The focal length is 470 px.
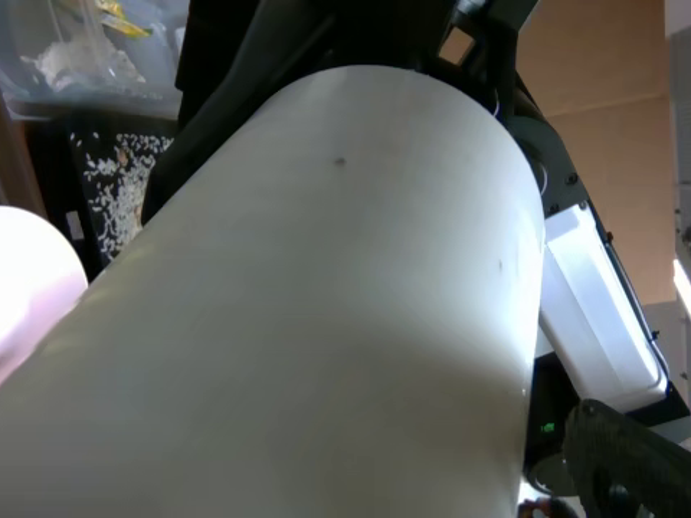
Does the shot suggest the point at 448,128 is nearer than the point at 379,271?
No

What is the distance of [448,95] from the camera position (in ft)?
0.27

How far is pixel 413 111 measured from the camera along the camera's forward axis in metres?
0.08

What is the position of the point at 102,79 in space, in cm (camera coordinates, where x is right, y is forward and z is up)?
(-22.5, 43.4, 16.6)

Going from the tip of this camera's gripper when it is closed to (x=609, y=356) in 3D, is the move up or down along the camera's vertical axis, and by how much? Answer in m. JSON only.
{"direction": "down", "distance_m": 0.030}

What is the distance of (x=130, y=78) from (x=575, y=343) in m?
0.48

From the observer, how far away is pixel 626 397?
32.0 cm

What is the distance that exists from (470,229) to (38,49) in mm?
438

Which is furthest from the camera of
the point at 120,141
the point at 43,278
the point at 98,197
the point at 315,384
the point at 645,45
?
the point at 645,45

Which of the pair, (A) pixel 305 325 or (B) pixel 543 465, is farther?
(B) pixel 543 465

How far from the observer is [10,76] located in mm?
355

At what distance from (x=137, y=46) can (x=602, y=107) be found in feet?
2.58

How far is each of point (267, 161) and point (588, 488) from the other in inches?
3.17

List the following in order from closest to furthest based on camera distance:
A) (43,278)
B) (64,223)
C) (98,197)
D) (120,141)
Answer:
(43,278) < (64,223) < (98,197) < (120,141)

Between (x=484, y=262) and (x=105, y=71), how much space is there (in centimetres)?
48.4

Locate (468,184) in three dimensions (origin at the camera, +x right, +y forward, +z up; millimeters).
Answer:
(18, 70, 11)

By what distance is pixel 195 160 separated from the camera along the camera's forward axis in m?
0.09

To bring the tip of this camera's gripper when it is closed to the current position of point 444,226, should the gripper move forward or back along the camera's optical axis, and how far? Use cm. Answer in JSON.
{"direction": "back", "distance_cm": 3.4}

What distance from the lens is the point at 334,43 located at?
4.88 inches

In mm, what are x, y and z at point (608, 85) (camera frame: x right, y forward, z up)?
(484, 850, 320)

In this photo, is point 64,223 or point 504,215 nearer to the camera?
point 504,215

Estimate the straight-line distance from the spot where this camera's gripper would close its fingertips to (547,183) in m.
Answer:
0.19

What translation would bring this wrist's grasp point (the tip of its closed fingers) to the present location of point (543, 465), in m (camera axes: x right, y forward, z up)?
(0.146, 0.245, -0.118)

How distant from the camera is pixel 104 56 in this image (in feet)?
1.46

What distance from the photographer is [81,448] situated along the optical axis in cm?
3.5

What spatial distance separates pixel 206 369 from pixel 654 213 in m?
1.04

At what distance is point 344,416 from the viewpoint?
4.1 cm
